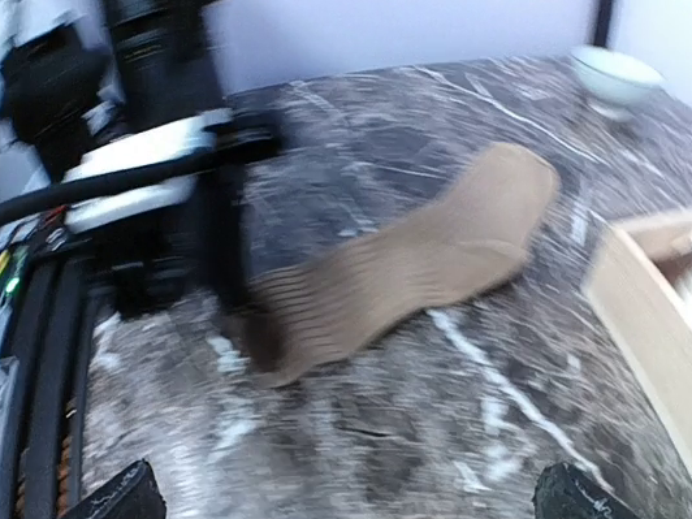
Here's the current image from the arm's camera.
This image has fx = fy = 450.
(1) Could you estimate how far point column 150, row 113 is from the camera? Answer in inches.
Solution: 6.9 inches.
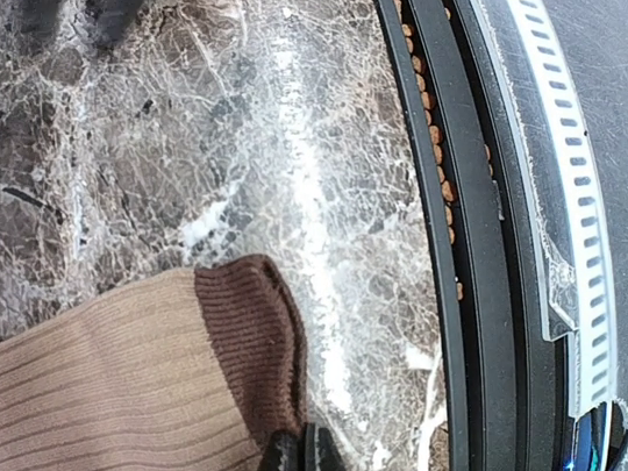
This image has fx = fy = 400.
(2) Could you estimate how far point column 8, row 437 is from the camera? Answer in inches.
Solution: 3.7 inches.
